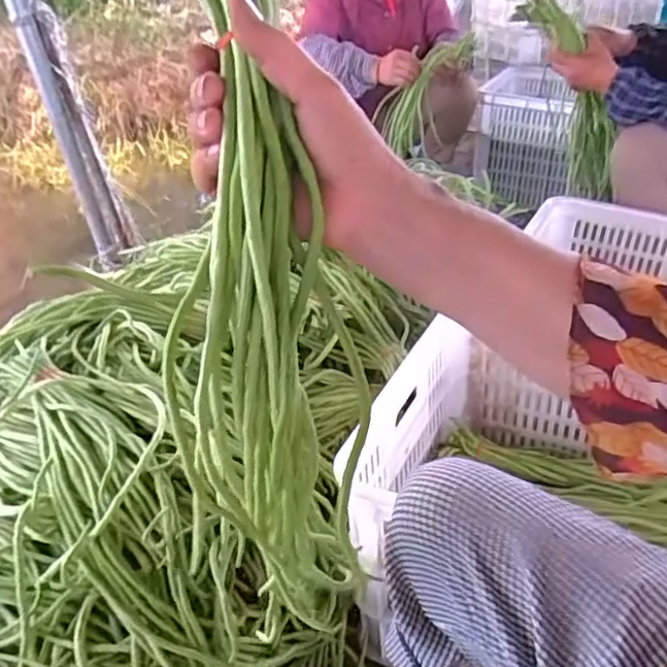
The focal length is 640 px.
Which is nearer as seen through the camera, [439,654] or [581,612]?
[581,612]

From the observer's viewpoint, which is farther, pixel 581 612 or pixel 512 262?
pixel 581 612

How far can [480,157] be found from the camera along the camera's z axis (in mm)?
1929

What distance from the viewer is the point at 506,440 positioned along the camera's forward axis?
1.02 m

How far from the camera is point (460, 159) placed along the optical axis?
241.5cm

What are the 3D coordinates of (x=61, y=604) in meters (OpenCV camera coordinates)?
(-0.274, 0.280, 0.663)

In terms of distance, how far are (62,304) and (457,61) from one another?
44.51 inches

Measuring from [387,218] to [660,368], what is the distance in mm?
158

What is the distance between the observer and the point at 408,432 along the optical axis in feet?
2.73

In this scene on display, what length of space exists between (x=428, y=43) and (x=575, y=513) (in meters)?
1.63

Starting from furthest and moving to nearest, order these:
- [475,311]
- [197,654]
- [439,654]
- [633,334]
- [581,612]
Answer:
1. [197,654]
2. [439,654]
3. [581,612]
4. [475,311]
5. [633,334]

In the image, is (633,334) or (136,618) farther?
(136,618)

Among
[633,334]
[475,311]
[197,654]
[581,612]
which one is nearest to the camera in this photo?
[633,334]

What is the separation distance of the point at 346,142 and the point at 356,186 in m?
0.02

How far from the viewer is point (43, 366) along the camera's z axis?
0.80 meters

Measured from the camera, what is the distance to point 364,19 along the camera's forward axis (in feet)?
5.65

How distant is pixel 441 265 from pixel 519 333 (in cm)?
5.6

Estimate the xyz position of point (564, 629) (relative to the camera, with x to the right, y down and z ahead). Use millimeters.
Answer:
(149, 190, 380)

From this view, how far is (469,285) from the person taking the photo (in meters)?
0.33

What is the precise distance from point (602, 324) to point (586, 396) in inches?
1.66

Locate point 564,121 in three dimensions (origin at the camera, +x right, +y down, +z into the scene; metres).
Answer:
(0.634, -0.569, 1.720)

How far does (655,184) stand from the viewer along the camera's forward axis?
1.21 metres

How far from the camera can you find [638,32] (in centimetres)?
130.0
